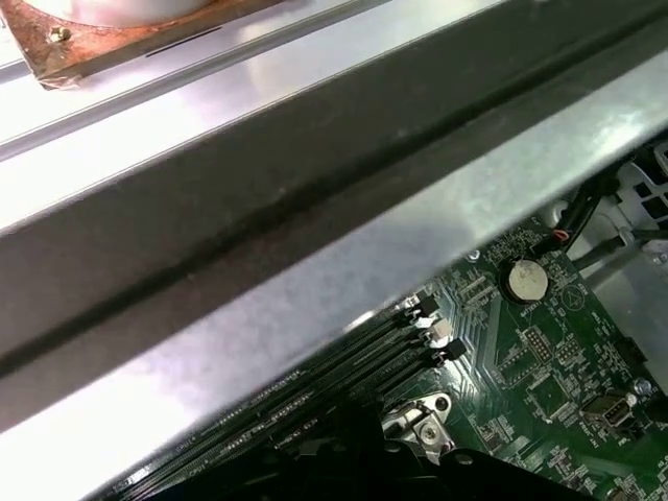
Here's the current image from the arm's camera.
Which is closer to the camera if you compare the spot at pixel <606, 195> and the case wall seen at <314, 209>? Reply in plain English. It looks like the case wall seen at <314, 209> is nearer.
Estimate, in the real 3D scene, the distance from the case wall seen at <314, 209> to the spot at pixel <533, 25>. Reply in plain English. Roughly 2.8cm in a straight line.
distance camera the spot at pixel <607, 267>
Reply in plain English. It's roughly 22.5cm from the lens.
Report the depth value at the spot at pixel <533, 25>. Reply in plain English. 3.9cm or so.
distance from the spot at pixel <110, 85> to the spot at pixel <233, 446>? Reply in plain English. The distance is about 18.9cm.
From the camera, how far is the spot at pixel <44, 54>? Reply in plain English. It's about 20.4cm away.
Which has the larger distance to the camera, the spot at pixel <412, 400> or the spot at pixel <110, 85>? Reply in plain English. The spot at pixel <110, 85> is more distant.
